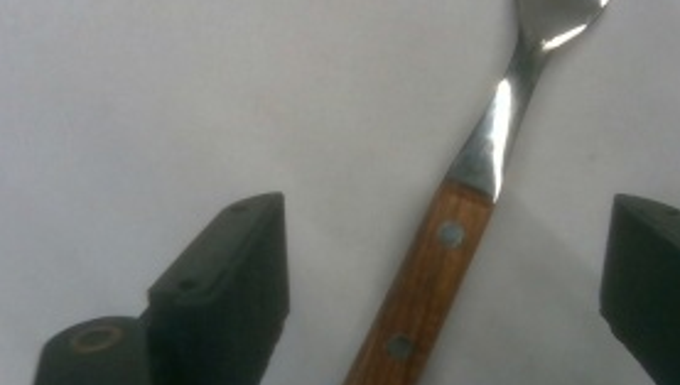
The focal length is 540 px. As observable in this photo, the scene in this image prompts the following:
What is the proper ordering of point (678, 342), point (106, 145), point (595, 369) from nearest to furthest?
point (678, 342)
point (595, 369)
point (106, 145)

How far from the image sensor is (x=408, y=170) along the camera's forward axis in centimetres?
13.1

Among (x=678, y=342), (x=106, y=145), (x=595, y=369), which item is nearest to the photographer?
(x=678, y=342)

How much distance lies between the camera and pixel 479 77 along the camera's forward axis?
13.0 centimetres

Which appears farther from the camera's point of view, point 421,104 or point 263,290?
point 421,104

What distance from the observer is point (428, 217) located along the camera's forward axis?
0.118 metres

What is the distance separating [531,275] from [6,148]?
0.139m

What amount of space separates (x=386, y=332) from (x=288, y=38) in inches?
3.06

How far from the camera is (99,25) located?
149 millimetres

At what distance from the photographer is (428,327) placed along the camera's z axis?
4.52 inches

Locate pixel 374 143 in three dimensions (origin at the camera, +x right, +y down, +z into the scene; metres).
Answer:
(0.009, -0.012, 0.133)

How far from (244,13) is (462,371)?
0.106 meters

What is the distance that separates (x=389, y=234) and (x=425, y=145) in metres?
0.024

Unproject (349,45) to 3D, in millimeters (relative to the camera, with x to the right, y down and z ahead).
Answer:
(3, -38, 137)

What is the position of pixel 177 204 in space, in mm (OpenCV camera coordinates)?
(-40, 3, 140)

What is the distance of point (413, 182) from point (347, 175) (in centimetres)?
1.7

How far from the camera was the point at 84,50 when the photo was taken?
0.149 metres

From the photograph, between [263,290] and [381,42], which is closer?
[263,290]

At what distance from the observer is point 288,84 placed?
138mm

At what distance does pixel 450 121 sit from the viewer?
131 millimetres

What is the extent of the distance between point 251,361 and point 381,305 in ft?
0.148

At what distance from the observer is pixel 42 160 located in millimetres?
147

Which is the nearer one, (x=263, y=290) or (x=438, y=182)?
(x=263, y=290)
